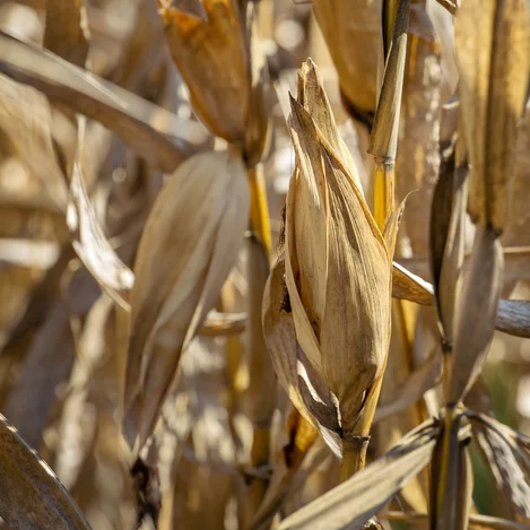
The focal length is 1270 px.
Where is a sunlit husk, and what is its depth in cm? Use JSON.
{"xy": [332, 262], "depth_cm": 88.4}
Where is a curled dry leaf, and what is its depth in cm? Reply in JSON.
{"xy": [494, 66], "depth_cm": 82.3}
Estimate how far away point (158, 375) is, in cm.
109.6
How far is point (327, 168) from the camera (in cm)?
87.5
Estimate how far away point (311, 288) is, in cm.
91.5
